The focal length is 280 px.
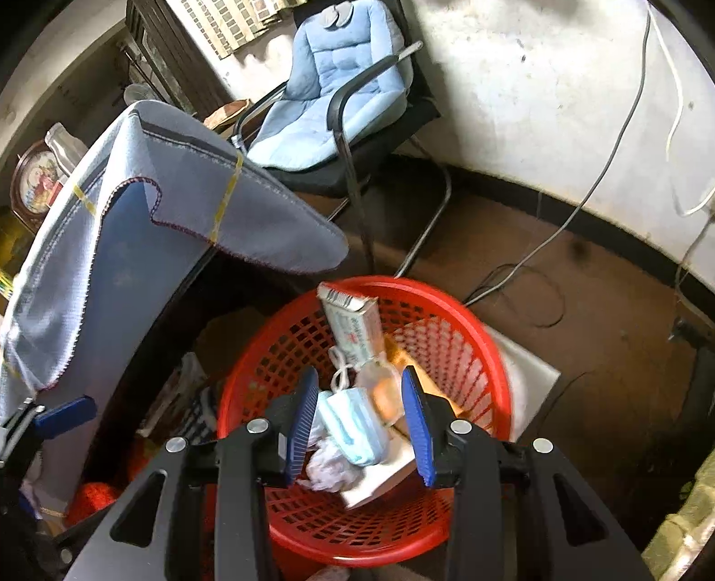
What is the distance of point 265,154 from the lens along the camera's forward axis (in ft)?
2.387

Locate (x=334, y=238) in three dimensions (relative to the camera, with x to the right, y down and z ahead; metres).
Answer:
(-0.022, -0.050, 0.267)

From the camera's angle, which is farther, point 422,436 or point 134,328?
point 134,328

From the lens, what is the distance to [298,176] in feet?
2.099

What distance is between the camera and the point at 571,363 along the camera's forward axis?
22.32 inches

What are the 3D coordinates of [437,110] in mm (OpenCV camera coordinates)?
(240, -554, 702)

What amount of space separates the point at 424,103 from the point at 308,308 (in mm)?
745

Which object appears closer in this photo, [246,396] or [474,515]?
[474,515]

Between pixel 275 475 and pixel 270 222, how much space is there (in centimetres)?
17.8

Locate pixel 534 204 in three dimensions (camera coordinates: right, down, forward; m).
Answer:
(0.596, -0.297, 0.782)

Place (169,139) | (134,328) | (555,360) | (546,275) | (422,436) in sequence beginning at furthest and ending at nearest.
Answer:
(546,275) > (555,360) > (134,328) > (169,139) > (422,436)

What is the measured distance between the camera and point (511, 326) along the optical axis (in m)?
0.690

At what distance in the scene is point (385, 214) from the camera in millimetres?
1088

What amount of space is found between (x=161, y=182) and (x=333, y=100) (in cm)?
43.7

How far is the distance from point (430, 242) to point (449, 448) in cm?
91.2

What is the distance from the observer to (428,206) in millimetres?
1016

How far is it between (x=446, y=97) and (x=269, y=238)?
0.818 meters

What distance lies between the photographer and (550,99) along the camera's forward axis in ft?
1.515

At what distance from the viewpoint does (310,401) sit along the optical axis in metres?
0.102

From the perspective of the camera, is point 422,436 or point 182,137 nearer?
point 422,436

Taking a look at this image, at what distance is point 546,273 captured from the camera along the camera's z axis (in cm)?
70.9

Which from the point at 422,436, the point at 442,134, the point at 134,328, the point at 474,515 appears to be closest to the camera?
the point at 474,515

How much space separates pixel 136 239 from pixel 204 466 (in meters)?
0.146
